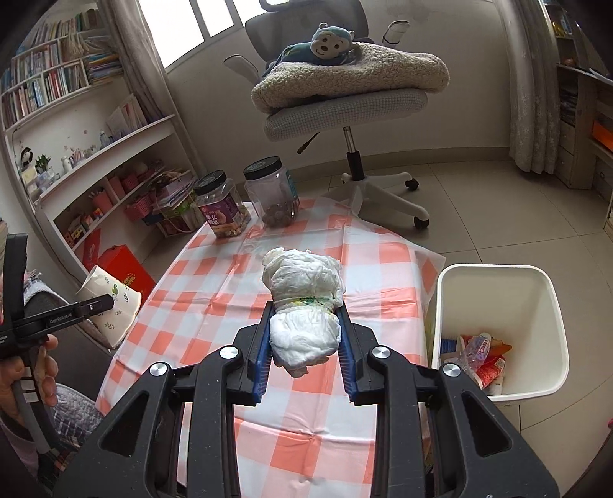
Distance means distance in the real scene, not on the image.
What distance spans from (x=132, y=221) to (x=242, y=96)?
3.592 feet

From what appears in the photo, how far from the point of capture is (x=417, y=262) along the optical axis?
393 millimetres

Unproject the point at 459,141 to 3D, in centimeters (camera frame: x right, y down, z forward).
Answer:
(89.5, -63.8, 106.8)

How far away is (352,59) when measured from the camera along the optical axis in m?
0.515

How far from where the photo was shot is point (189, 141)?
1263 millimetres

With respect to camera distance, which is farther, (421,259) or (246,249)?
(246,249)

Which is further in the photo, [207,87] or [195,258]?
[207,87]

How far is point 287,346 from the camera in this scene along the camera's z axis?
88 millimetres

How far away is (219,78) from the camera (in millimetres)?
1042

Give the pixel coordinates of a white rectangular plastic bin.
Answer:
(552, 306)

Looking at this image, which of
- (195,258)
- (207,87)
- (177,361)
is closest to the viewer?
(177,361)

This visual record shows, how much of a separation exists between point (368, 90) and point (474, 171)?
92.9cm

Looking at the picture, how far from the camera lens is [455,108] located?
0.945 metres

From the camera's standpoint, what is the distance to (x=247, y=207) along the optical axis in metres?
0.726

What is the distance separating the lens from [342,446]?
7.74 inches

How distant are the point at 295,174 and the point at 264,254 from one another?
1.043 metres

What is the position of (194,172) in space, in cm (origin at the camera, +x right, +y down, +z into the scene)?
(-76.4, -52.6, 141.4)

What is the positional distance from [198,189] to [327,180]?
3.121 ft
